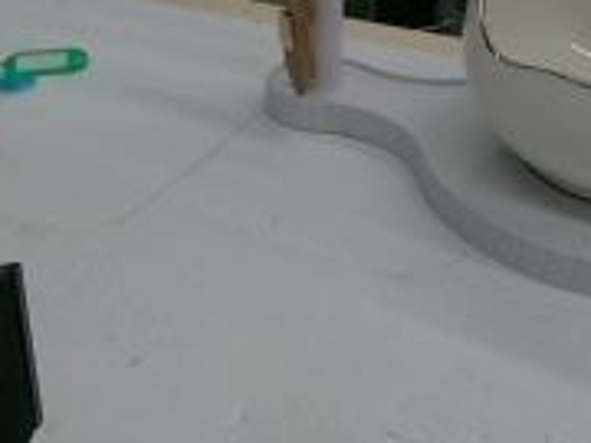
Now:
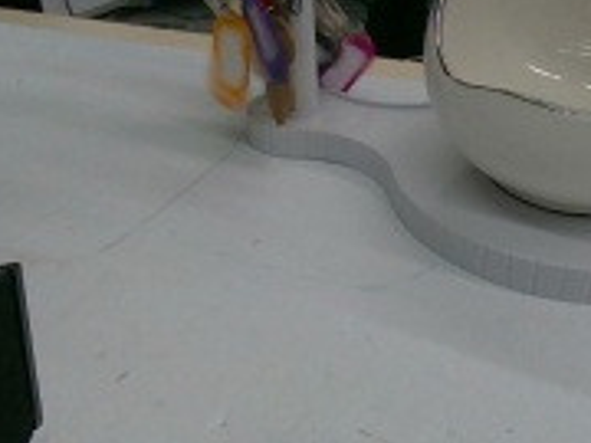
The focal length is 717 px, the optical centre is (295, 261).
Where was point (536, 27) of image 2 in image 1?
[582, 4]
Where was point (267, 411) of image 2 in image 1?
[289, 407]
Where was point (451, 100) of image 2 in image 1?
[492, 78]
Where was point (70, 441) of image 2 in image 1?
[79, 431]
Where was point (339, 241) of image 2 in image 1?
[364, 224]
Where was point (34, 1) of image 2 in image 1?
out of view
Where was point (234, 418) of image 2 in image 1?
[254, 413]
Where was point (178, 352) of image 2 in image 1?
[194, 338]
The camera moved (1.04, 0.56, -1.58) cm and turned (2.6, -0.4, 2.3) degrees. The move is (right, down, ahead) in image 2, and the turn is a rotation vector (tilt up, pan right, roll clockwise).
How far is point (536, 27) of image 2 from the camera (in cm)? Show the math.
Same point in image 1: (582, 4)
Lens distortion: small
Without the rotation = (582, 4) rotated by (-2.6, 0.4, -2.3) degrees = (574, 28)
Disparity in x = 574 - 536 = 38 px
Pixels from centre = 574 - 295 = 279 px
Depth = (focal length × move right - pixels from centre × move ahead) / disparity = (717 × 1.04 - 279 × (-1.58)) / 38 = (745.68 - (-440.82)) / 38 = 1186.5 / 38 = 31.2 cm
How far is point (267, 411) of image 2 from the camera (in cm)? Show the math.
Same point in image 1: (289, 407)
Lens distortion: small
Without the rotation = (289, 407) rotated by (-2.6, 0.4, -2.3) degrees = (301, 441)
Disparity in x = 301 - 267 = 34 px
Pixels from centre = 301 - 295 = 6 px
Depth = (focal length × move right - pixels from centre × move ahead) / disparity = (717 × 1.04 - 6 × (-1.58)) / 34 = (745.68 - (-9.48)) / 34 = 755.16 / 34 = 22.2 cm
